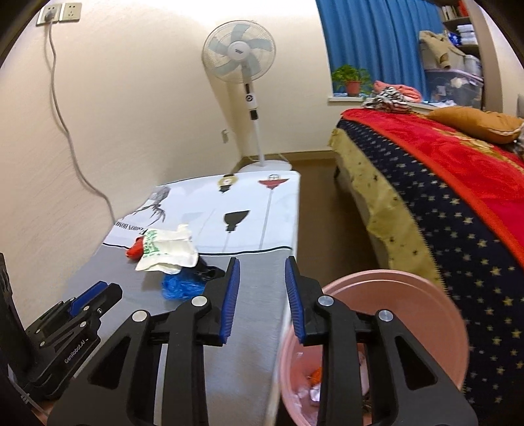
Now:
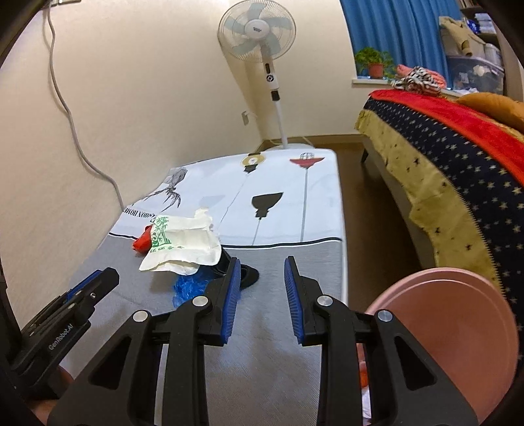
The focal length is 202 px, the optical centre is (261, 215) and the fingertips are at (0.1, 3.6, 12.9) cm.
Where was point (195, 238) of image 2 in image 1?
[178, 247]
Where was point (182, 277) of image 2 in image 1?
[168, 275]
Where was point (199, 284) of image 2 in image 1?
[182, 281]
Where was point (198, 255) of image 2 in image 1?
[180, 259]
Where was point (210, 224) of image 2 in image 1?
[189, 236]
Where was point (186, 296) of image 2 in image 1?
[171, 289]
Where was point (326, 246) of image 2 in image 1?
[277, 253]
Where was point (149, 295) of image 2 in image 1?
[142, 292]
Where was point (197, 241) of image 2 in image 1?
[180, 249]
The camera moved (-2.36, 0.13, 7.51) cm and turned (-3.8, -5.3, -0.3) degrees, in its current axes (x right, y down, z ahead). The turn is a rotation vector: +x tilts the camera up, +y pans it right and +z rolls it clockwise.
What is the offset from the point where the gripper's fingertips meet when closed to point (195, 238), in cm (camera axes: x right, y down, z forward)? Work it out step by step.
Same point in image 1: (178, 247)
Lens distortion: small
Without the rotation = (178, 247) rotated by (3.8, 5.3, 0.3) degrees = (200, 232)
Disparity in y = 232 - 238 = -6 px, too small to triangulate
Depth by eye ~ 23.7 cm
Right of the camera ~ -8.1 cm
Down from the camera ~ 2.8 cm
Offset = (right, down, depth) - fingertips = (-8.1, 2.8, 23.7) - (0.1, 3.6, 12.9) = (-8.2, -0.8, 10.8) cm
If I closed now, would that point be between the fingertips? no
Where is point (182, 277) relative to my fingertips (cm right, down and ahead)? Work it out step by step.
Same point in image 1: (168, 275)
Lens distortion: too large to triangulate
Depth by eye ~ 19.9 cm
Right of the camera ~ -8.6 cm
Down from the camera ~ 6.7 cm
Offset = (right, down, depth) - fingertips = (-8.6, 6.7, 19.9) - (0.1, 3.6, 12.9) = (-8.7, 3.1, 7.0) cm
If I closed now, would that point be between the fingertips? no
